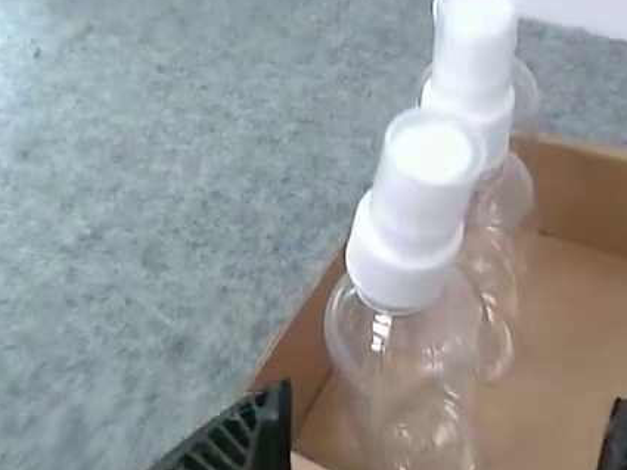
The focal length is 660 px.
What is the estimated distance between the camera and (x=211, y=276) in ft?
1.044

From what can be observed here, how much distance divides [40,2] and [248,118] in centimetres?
23.2

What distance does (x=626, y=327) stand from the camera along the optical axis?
0.875 feet

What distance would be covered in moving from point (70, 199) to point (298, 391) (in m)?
0.187

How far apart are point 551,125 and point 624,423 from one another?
0.907ft

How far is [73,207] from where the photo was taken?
0.364m

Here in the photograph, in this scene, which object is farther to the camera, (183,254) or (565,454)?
(183,254)

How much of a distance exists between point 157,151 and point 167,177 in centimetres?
2.5

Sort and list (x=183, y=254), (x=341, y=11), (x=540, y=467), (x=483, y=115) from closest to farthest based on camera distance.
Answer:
(x=483, y=115) → (x=540, y=467) → (x=183, y=254) → (x=341, y=11)

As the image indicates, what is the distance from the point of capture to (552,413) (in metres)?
0.249

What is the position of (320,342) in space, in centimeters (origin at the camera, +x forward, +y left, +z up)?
(25.8, -0.3, -4.2)

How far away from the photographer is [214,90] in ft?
1.385

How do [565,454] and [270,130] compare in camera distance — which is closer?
[565,454]

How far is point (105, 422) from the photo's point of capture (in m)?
0.271

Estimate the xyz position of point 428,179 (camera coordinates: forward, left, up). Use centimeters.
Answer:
(13.1, -2.3, 1.1)

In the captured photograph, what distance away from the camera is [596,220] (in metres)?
0.277

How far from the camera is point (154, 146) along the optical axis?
0.391m

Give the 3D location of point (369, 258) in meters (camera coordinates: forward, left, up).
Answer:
(0.150, -0.013, -0.005)

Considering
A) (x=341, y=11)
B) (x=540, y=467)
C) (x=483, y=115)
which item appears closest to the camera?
(x=483, y=115)

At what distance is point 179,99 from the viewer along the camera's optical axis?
420 mm

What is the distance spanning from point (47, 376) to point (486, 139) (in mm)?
214

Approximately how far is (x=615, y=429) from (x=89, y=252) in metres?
0.282
